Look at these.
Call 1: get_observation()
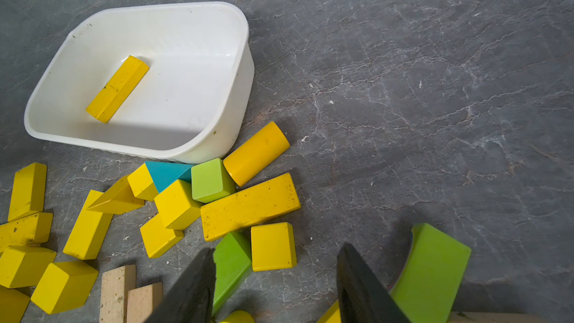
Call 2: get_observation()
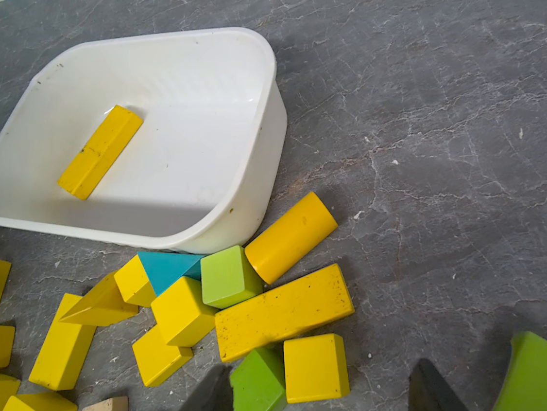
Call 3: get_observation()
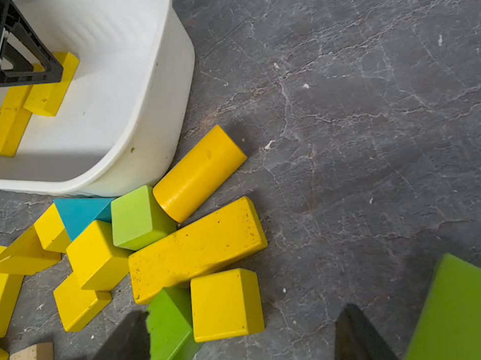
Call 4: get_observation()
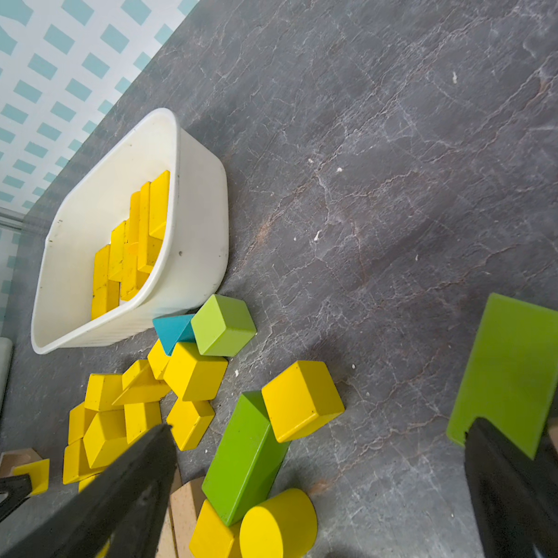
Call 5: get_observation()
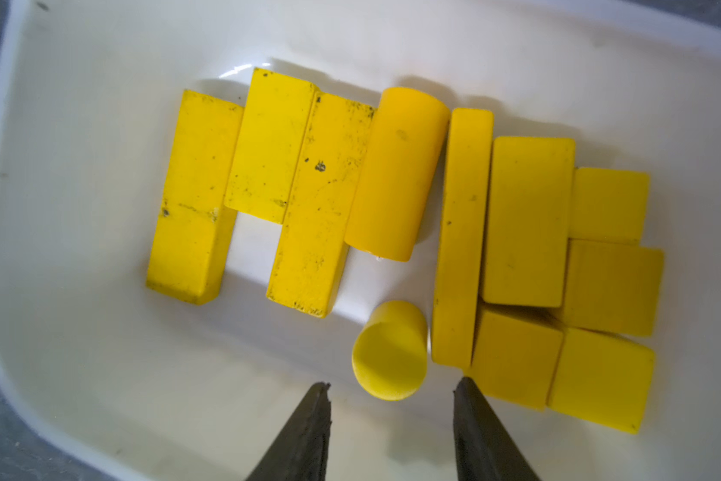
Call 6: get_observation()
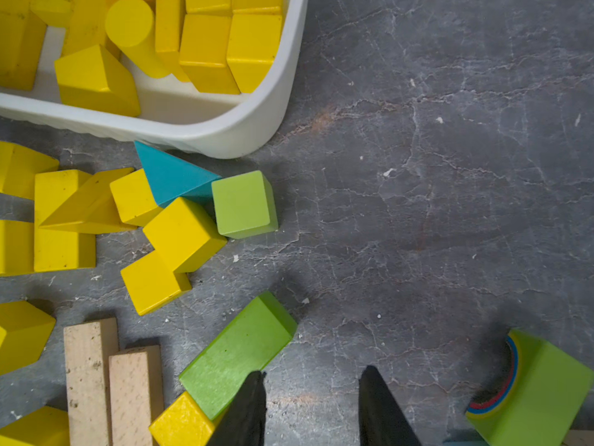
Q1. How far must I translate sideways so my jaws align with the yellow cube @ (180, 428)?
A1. Roughly 69 mm to the left for the yellow cube @ (180, 428).

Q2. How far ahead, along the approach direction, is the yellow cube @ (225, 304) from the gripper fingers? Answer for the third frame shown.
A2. Around 59 mm to go.

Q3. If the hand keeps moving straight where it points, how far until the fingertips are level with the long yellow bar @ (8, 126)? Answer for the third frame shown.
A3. Close to 232 mm.

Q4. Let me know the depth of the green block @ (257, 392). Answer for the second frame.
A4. The camera is 182 mm from the green block @ (257, 392).

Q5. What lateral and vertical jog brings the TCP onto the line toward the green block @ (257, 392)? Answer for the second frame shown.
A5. Approximately 34 mm to the left and 81 mm down.

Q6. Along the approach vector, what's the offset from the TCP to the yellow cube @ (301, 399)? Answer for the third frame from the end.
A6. 57 mm ahead.

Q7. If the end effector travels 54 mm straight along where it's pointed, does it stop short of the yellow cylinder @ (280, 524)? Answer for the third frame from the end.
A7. no

